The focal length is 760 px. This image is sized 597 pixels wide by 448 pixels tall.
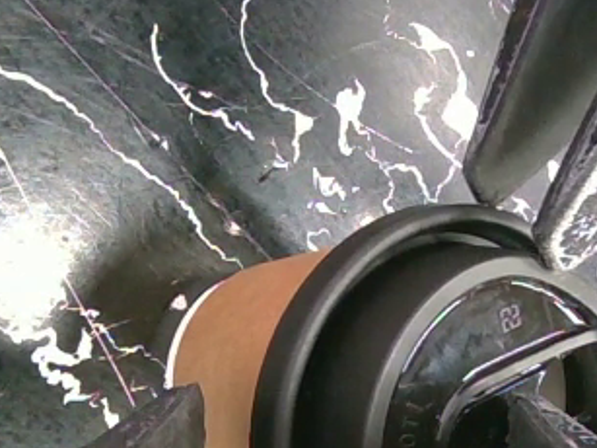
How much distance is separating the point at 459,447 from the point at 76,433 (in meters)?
0.111

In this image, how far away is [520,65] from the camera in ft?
0.458

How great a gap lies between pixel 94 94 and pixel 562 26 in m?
0.122

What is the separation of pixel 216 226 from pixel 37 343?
58 millimetres

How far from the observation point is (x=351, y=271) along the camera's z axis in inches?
5.32

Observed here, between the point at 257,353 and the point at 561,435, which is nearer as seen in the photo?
the point at 561,435

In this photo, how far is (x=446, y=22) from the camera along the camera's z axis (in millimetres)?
267

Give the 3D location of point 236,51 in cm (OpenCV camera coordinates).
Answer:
(-1.7, -4.9, 22.8)

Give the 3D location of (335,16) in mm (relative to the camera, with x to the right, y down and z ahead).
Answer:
(12, -64, 245)

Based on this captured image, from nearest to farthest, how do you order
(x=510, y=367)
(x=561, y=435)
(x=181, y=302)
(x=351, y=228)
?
(x=561, y=435) < (x=510, y=367) < (x=181, y=302) < (x=351, y=228)

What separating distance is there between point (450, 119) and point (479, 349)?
148 millimetres

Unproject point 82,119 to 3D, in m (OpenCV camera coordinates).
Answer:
(-0.055, -0.026, 0.205)

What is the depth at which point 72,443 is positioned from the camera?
7.85 inches

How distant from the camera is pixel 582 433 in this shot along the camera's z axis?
0.112 meters

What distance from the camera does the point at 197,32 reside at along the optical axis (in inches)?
8.75

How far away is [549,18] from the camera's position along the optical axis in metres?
0.136

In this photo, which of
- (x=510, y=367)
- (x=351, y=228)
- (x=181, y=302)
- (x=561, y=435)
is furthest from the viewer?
(x=351, y=228)

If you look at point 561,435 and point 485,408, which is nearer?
point 561,435

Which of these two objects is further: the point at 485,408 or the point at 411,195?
the point at 411,195

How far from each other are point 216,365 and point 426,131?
0.127 meters

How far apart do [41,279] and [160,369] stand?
0.130 feet

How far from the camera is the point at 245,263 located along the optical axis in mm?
226

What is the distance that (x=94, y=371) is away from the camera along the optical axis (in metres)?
0.203
